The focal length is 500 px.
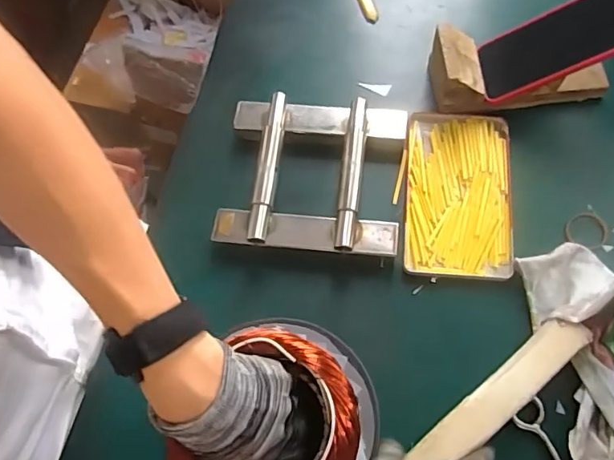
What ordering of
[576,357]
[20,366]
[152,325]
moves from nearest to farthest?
1. [152,325]
2. [20,366]
3. [576,357]

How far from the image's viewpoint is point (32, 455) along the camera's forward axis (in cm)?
44.8

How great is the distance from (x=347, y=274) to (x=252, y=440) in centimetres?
23.1

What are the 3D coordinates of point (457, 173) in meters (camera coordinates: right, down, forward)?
(0.173, -0.064, 0.558)

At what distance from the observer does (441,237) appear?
0.531 m

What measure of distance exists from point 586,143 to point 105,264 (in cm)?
54.8

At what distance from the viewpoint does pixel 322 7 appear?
0.664 m

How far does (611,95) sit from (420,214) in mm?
283

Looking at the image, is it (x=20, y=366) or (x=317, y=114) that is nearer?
(x=20, y=366)

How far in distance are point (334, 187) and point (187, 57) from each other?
634mm

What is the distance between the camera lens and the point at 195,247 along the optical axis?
56.6 cm

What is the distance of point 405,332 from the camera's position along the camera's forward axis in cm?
50.3

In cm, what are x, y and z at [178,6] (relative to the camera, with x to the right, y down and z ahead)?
(-29.9, -52.9, 123.5)

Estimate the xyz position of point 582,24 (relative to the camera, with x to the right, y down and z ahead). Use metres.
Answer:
(0.302, -0.225, 0.532)

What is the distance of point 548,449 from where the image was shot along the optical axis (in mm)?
440

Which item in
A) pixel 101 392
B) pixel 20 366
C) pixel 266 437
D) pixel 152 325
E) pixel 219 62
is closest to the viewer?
pixel 152 325

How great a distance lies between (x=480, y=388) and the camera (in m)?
0.456

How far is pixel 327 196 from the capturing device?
548 mm

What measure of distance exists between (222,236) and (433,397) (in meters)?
0.269

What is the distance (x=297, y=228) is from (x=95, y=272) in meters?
0.273

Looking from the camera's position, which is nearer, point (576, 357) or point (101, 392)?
point (576, 357)

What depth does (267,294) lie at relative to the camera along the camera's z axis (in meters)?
0.536
